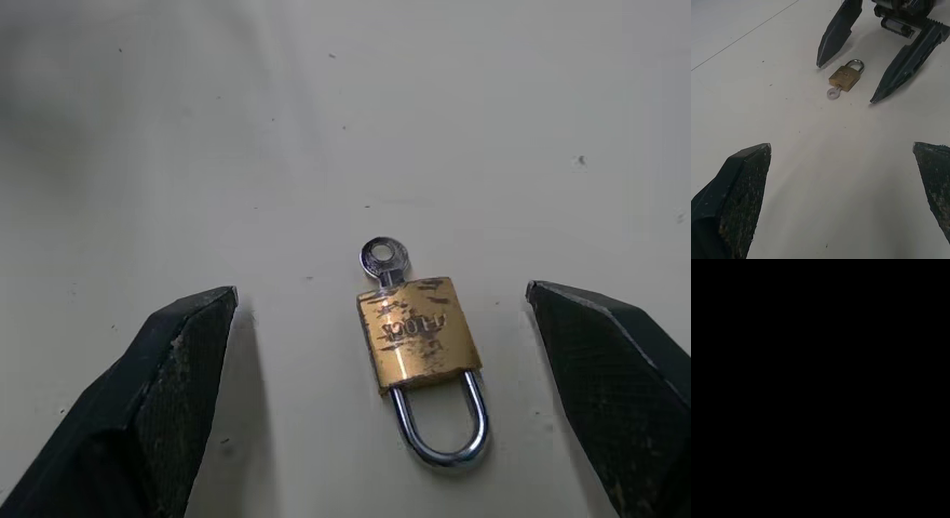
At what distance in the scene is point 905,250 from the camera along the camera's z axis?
0.109 metres

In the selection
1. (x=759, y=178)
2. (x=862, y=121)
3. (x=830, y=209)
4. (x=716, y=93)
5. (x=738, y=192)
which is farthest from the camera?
(x=716, y=93)

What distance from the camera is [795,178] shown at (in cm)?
16.6

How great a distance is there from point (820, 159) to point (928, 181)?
96 millimetres

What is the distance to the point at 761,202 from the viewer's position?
3.54 inches

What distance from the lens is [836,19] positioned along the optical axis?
0.213m

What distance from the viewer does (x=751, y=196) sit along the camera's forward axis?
0.077 meters

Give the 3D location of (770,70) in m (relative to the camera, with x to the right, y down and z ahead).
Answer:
(-0.059, -0.070, 0.253)

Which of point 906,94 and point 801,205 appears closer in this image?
point 801,205

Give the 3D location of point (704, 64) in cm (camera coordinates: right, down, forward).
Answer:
(-16.0, -9.0, 29.4)

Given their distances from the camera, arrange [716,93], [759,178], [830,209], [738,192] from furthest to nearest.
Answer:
[716,93], [830,209], [759,178], [738,192]

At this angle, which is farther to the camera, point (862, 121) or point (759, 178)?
point (862, 121)

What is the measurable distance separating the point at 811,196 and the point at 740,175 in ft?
0.307

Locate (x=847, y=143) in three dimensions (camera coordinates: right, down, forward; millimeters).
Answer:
(23, 12, 176)

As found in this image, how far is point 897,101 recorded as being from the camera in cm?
19.1

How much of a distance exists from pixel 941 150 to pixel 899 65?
0.109 m

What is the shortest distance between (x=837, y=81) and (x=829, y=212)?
0.409ft

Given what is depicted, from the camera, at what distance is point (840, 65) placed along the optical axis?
0.765 feet

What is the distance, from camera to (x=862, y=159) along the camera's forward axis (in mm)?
164

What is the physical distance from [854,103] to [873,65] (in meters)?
0.054

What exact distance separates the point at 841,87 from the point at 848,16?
75 millimetres

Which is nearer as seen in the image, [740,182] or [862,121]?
[740,182]

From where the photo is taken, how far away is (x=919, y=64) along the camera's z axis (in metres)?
0.174
